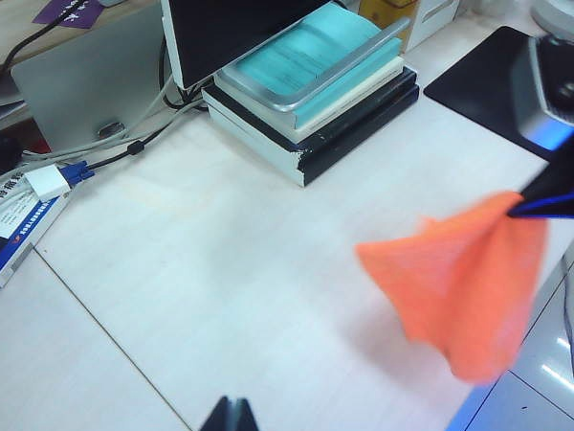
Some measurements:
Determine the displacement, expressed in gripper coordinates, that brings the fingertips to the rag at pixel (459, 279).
0.167 m right, 0.141 m down and 0.249 m forward.
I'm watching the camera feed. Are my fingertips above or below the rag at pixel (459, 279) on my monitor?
Below.
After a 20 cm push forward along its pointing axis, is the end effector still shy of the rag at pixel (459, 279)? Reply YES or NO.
YES.
